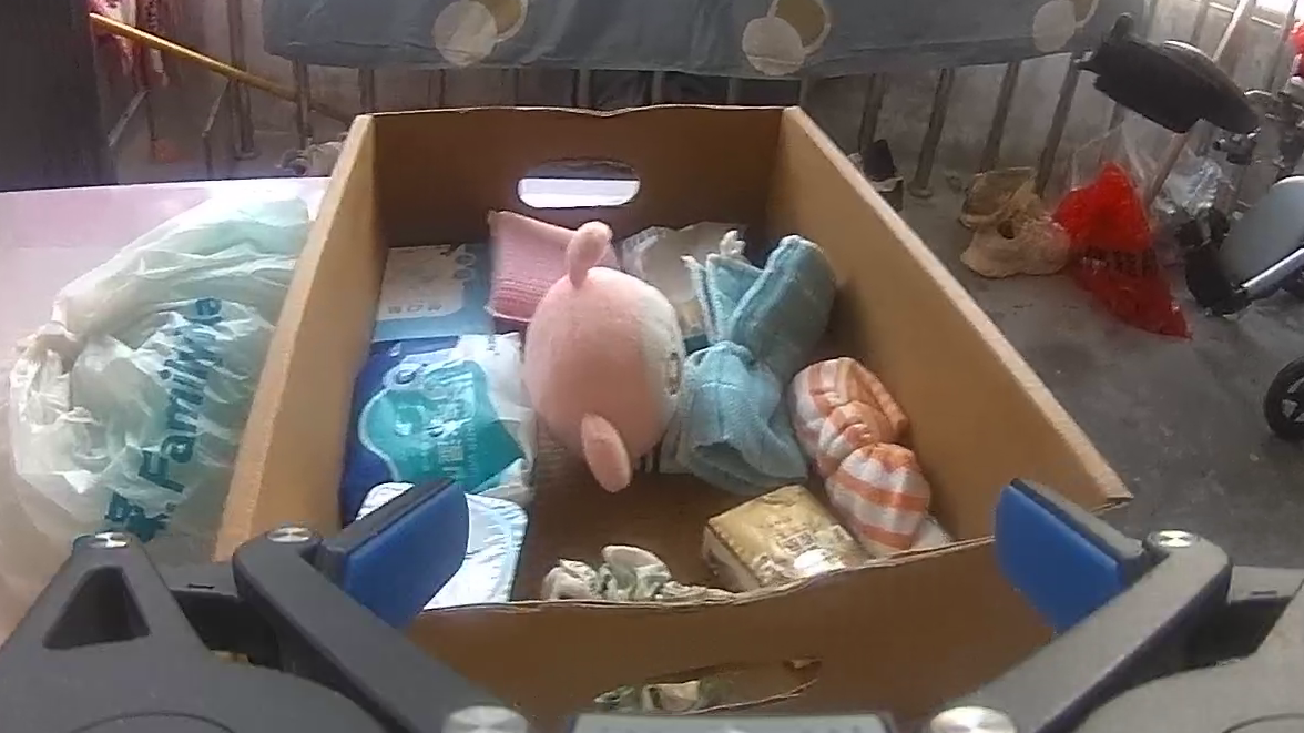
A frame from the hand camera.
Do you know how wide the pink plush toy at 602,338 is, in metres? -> Something like 0.081 metres.
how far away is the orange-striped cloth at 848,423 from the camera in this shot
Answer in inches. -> Roughly 14.9 inches.
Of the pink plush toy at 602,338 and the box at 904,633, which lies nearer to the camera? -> Going with the box.
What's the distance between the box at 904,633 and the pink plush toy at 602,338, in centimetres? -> Around 18.3 centimetres, point to point.
